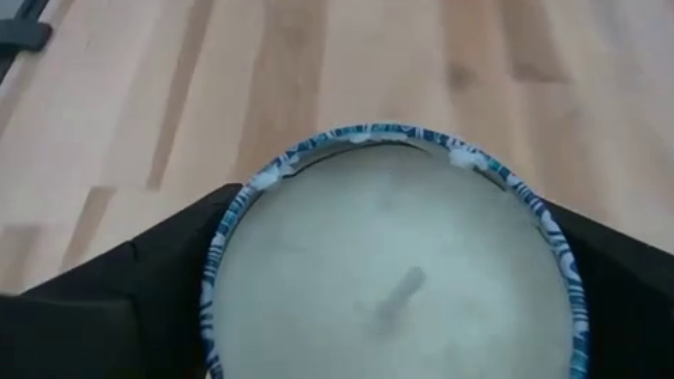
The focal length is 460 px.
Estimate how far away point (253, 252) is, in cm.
7.5
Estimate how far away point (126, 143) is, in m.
0.294
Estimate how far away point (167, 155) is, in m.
0.287
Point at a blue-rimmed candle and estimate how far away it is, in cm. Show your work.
Location: (394, 252)
Edge pixels: (209, 250), (570, 250)
Span in pixels = 570 − 209 = 361 px
Physical span ≈ 5.8 cm
Distance from the camera = focal length × physical span / span in pixels = 460 × 5.8 / 361 = 7.4 cm
